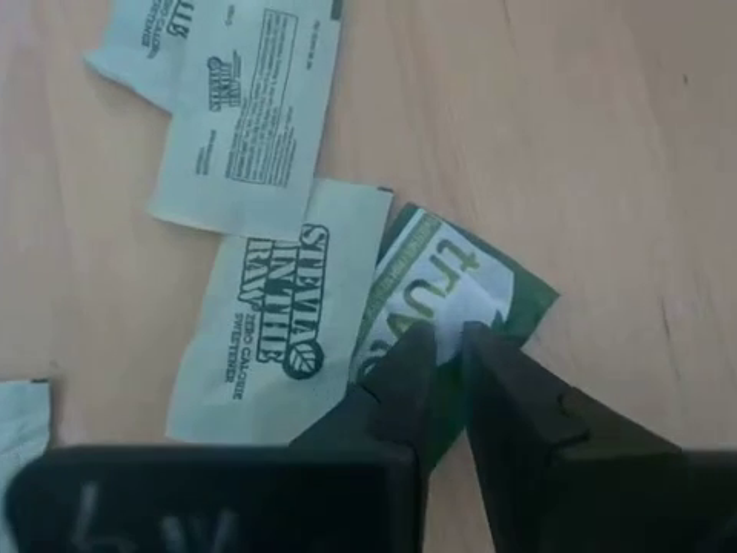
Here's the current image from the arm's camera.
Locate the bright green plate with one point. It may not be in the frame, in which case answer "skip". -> skip
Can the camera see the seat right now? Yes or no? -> no
Say the depth of the darker green Truvia sachet at column 499, row 283. Reply in plain English. It may not be in the frame, in which case answer "skip". -> Looks like 10.2 cm.
